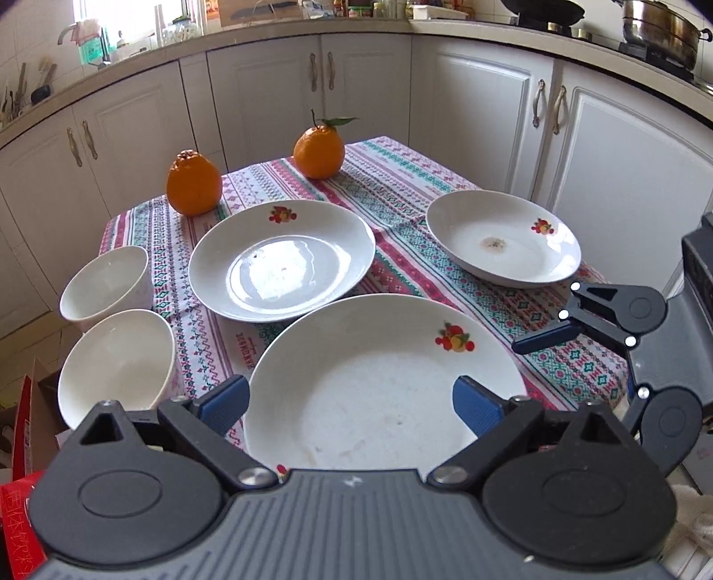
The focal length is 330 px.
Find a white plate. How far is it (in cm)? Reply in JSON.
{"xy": [278, 260], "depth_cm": 34.0}
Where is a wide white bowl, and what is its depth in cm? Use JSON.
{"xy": [115, 283], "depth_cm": 29.1}
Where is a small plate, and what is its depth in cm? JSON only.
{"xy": [352, 387], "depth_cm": 23.3}
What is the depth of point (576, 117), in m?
0.608
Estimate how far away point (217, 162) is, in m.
0.998
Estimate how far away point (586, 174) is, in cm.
66.0
